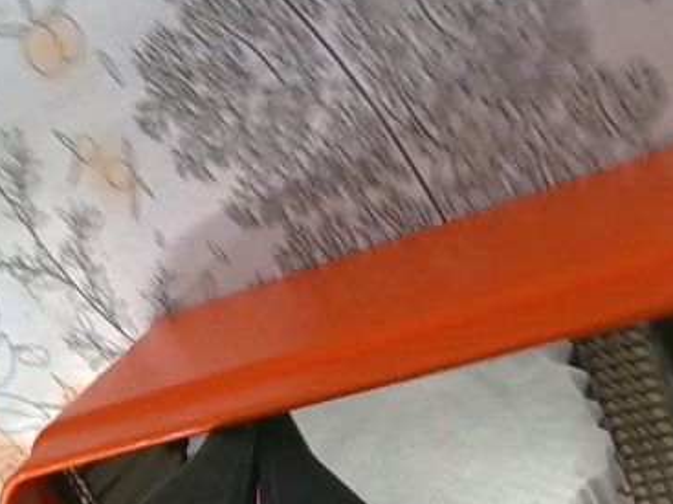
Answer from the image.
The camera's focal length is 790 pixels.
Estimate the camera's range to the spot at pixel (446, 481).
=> 0.173 m.
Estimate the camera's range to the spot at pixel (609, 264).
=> 0.098 m.
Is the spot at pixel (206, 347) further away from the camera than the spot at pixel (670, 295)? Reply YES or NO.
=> YES.
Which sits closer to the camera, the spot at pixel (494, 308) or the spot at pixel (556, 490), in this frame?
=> The spot at pixel (494, 308).
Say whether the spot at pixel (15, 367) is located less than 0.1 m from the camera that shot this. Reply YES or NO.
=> NO.
